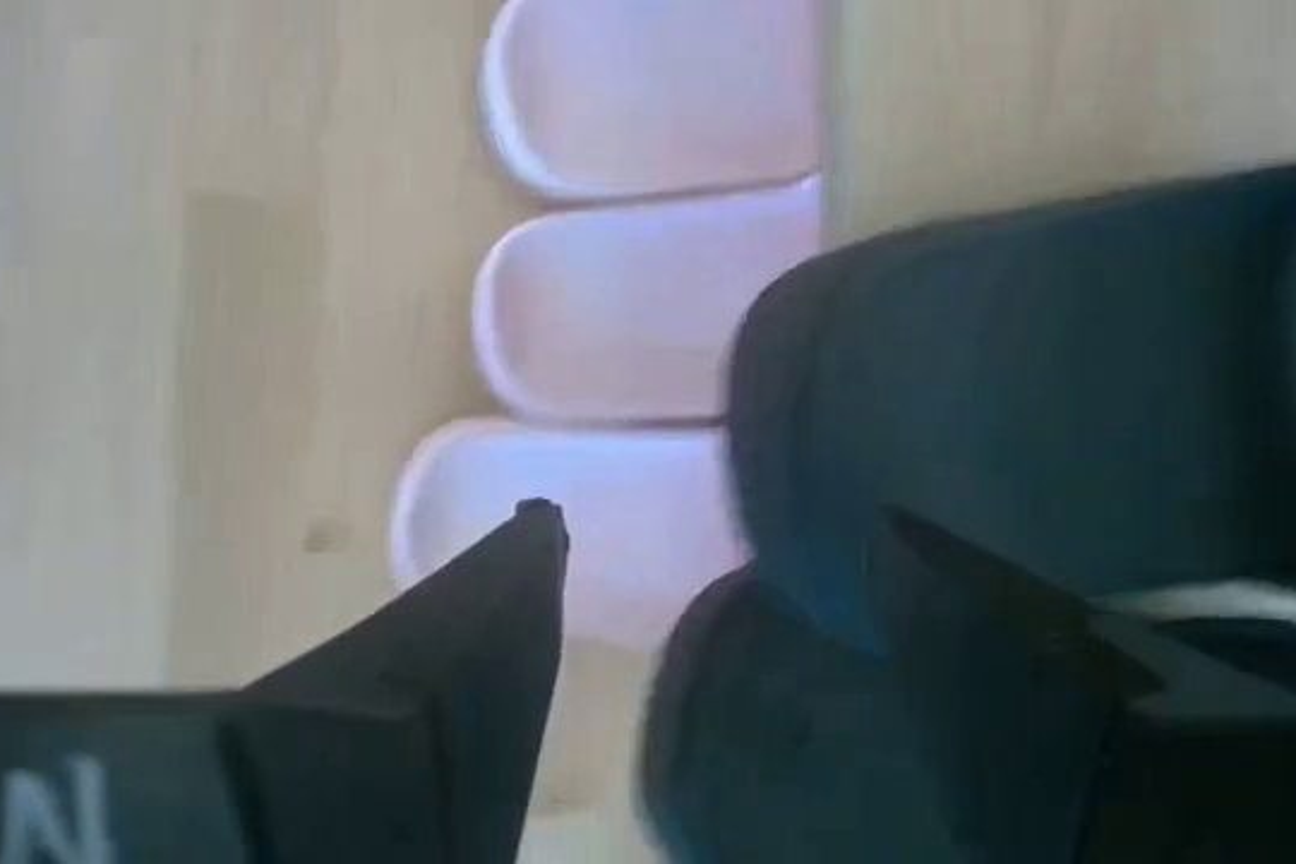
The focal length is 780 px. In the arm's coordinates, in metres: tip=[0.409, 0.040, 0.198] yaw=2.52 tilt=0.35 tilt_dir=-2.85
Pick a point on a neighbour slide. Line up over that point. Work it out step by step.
Neighbour slide: at (634, 483)
Where the gripper would land: (562, 438)
Error right in the picture ~ 0.028 m
Error up in the picture ~ -0.019 m
Picture right, in the arm's axes = (cos(yaw), sin(yaw)) = (cos(2.52), sin(2.52)) = (-0.813, 0.582)
Picture up, in the arm's axes = (-sin(yaw), cos(yaw)) = (-0.582, -0.813)
Move = error right * picture right + error up * picture up = 0.028 * (-0.813, 0.582) + (-0.019) * (-0.582, -0.813) = (-0.012, 0.032) m
New position = tip + move = (0.409, 0.040) + (-0.012, 0.032) = (0.397, 0.072) m
Distance to move = sqrt((-0.012)**2 + 0.032**2) = 0.034 m
Lined up already (within 0.02 m)? 0.034 >= 0.02, so no
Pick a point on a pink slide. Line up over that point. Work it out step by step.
Pink slide: at (620, 289)
Where the gripper would land: (562, 438)
Error right in the picture ~ 0.023 m
Error up in the picture ~ 0.056 m
Picture right, in the arm's axes = (cos(yaw), sin(yaw)) = (cos(2.52), sin(2.52)) = (-0.813, 0.582)
Picture up, in the arm's axes = (-sin(yaw), cos(yaw)) = (-0.582, -0.813)
Move = error right * picture right + error up * picture up = 0.023 * (-0.813, 0.582) + 0.056 * (-0.582, -0.813) = (-0.051, -0.032) m
New position = tip + move = (0.409, 0.040) + (-0.051, -0.032) = (0.358, 0.008) m
Distance to move = sqrt((-0.051)**2 + (-0.032)**2) = 0.060 m
Lined up already (within 0.02 m)? 0.060 >= 0.02, so no
